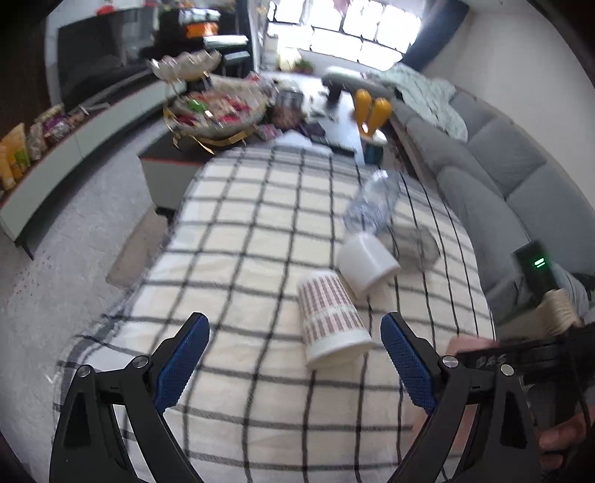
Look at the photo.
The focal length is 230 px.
what depth is the cloth seen at column 242, row 230 at
Answer: 0.32 m
The striped paper cup seen at column 330, row 316: more than 0.08 m from the lens or not? Return a boolean.
Answer: true
Tell me how far into the scene the snack stand seen at column 211, row 108 sits, measured from the camera.
Answer: 0.55 m
Can you tell me which is farther away, the surface at column 207, row 115 or the white cup seen at column 366, row 260?
Answer: the surface at column 207, row 115
